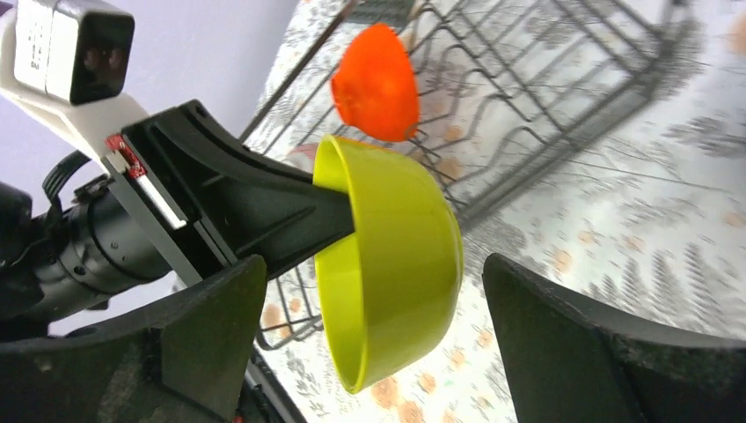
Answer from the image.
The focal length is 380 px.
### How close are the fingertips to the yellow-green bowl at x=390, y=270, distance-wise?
approx 0.017 m

